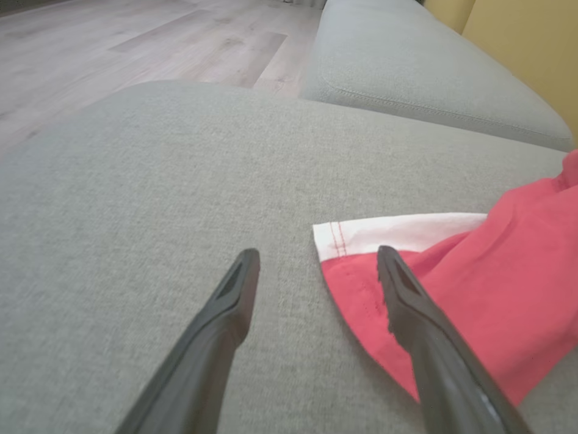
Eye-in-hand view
What's the camera's distance to point <169, 319> (centimeters)? Reply in plain English.

About 14.9 cm from the camera.

Please tell me the depth of point <564, 56> as seen from the camera. Answer in centimeters. Reply in plain English.

Roughly 64.7 cm.

I want the one farther from the camera, point <259, 167> or point <437, 331>. Reply in plain English.

I think point <259, 167>.

What depth would a depth sensor at the camera report for point <116, 354> (centimeters)? Reply in plain English.

Maybe 13.7 cm.

Tell me the distance between the camera and point <195, 71>. Answer in centimeters. Reply in plain English.

I'd say 139.2 cm.

